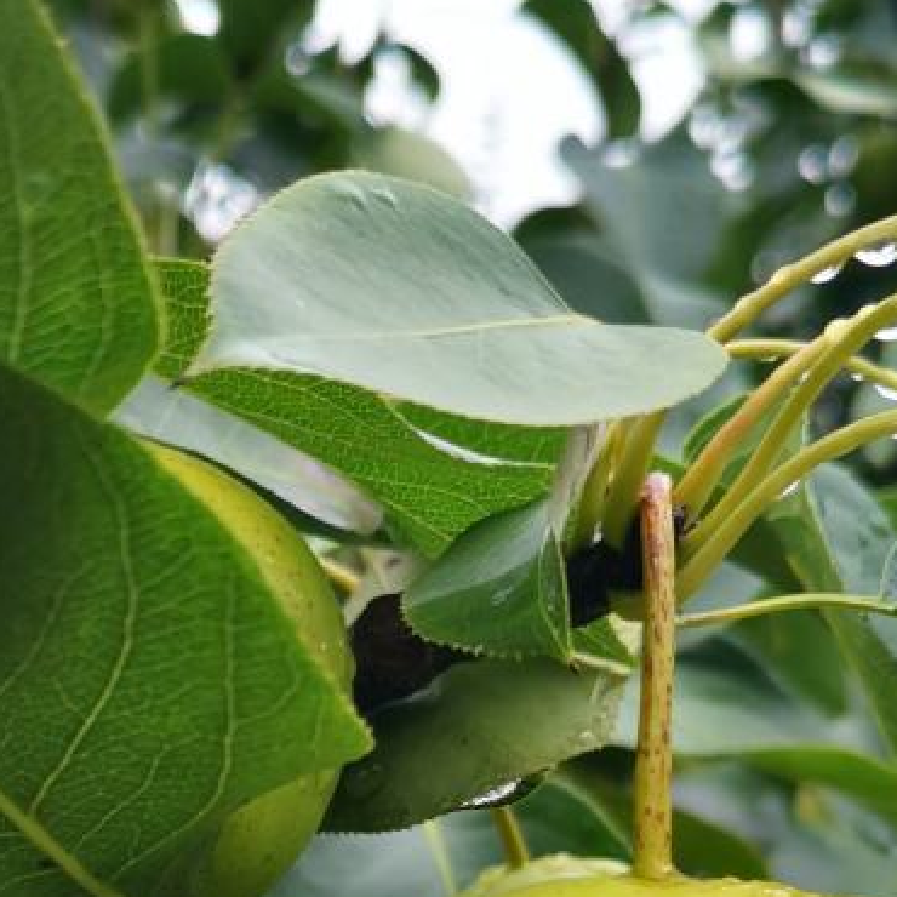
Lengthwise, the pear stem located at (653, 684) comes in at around 3.8 centimetres.
